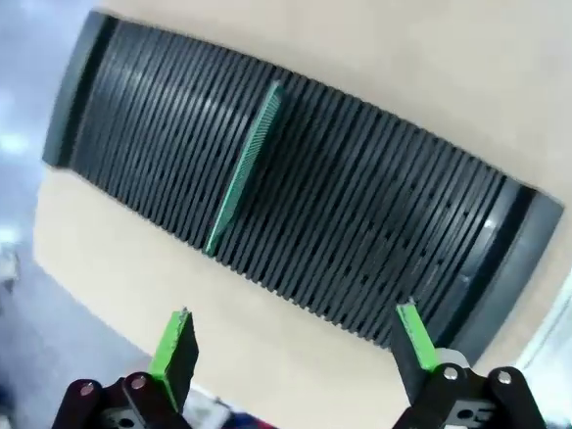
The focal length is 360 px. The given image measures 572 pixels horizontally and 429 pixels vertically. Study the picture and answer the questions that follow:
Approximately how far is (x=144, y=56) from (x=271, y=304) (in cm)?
27.0

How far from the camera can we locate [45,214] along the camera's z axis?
1.321ft

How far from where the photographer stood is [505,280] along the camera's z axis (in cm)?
22.6

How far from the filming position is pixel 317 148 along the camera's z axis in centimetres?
27.8

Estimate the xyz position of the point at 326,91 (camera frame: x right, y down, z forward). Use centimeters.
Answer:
(3.2, -9.9, 27.3)

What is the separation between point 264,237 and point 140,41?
0.233 meters

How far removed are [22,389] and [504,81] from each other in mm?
3426

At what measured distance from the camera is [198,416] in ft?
4.775

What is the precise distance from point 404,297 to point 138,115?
11.59 inches

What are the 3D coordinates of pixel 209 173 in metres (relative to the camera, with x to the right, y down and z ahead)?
(-0.068, -0.036, 0.308)

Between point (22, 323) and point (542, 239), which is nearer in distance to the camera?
point (542, 239)

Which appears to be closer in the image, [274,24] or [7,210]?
[274,24]

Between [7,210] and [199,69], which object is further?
[7,210]

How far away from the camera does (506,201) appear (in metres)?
0.236

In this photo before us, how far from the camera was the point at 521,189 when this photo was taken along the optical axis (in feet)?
0.759

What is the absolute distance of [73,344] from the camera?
1.723m

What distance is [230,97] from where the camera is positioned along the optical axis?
0.291 metres

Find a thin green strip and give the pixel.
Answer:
(243, 167)

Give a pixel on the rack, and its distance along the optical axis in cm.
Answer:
[375,221], 27.1 cm
